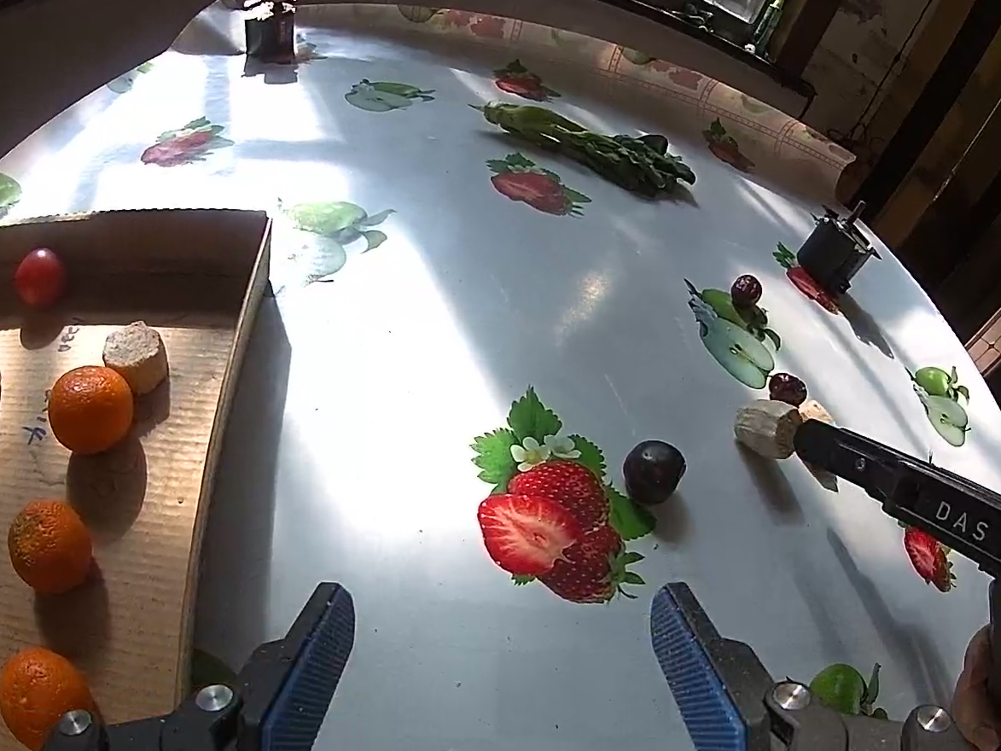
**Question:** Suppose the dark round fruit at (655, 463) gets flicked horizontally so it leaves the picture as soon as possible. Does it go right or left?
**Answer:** right

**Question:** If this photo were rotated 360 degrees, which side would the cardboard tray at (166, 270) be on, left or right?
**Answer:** left

